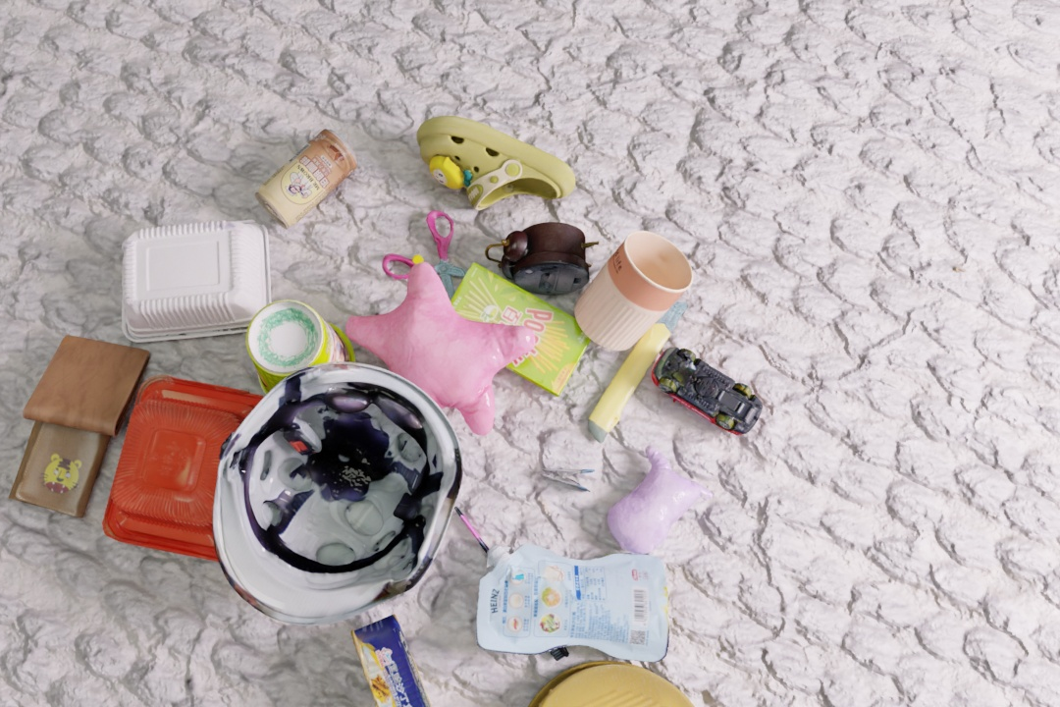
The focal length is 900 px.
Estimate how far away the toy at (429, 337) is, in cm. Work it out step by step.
Edge pixels: (349, 318), (494, 424)
True span ≈ 19.2 cm
Apparent span = √((494 - 349)² + (424 - 318)²) = 180 px
Depth = focal length · true span / apparent span = 900 · 19.2 / 180 = 96.0 cm
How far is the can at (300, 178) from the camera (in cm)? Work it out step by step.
Edge pixels: (270, 213), (344, 144)
True span ≈ 11.7 cm
Apparent span = √((344 - 270)² + (213 - 144)²) = 101 px
Depth = focal length · true span / apparent span = 900 · 11.7 / 101 = 104.3 cm
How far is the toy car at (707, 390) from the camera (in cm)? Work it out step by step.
Edge pixels: (656, 359), (757, 421)
True span ≈ 12.6 cm
Apparent span = √((757 - 656)² + (421 - 359)²) = 119 px
Depth = focal length · true span / apparent span = 900 · 12.6 / 119 = 95.3 cm
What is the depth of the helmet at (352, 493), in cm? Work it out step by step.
Edge pixels: (332, 364), (332, 623)
True span ≈ 26.0 cm
Apparent span = 623 - 364 = 259 px
Depth = focal length · true span / apparent span = 900 · 26.0 / 259 = 90.3 cm
